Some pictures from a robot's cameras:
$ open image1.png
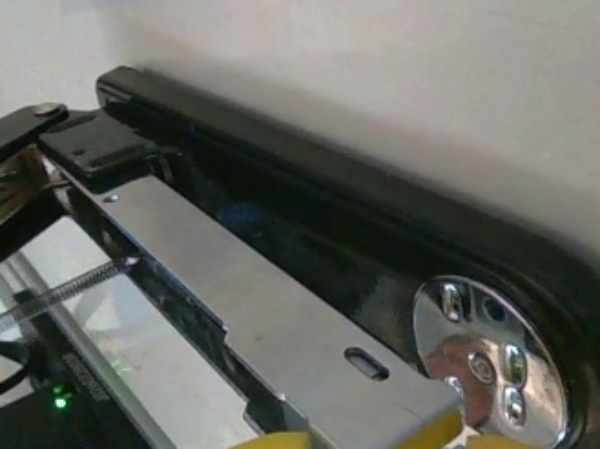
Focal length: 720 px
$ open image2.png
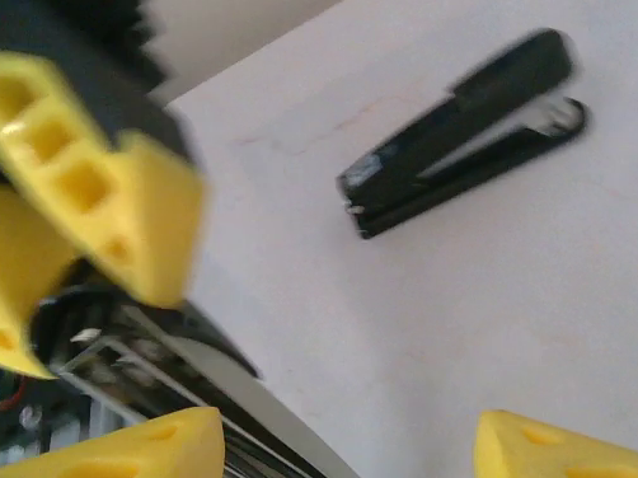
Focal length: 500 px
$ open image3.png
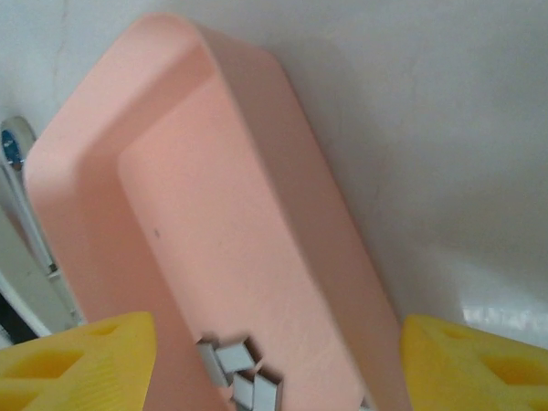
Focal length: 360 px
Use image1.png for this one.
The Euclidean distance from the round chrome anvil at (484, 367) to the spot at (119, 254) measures 0.080 m.
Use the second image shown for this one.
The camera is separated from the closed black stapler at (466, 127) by 0.271 m.
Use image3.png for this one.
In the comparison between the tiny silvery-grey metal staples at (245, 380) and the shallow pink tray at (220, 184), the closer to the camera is the shallow pink tray.
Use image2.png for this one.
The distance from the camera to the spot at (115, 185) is 0.109 m.
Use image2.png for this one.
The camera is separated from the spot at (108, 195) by 0.114 m.
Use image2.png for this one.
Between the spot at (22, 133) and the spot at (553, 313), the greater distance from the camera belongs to the spot at (553, 313).
